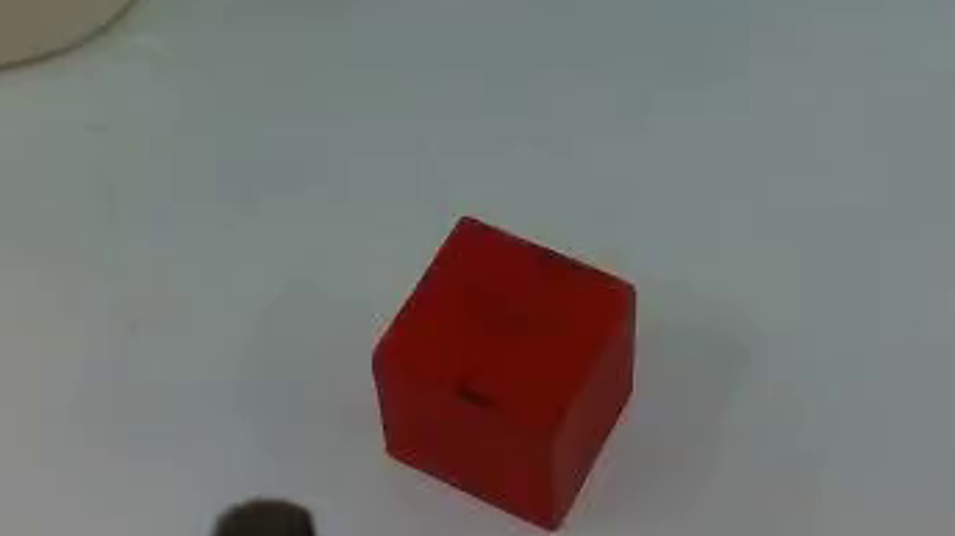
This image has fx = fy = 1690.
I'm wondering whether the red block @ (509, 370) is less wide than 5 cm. no
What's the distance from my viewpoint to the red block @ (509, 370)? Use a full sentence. Seen from the camera, the red block @ (509, 370) lies at a depth of 39.8 cm.
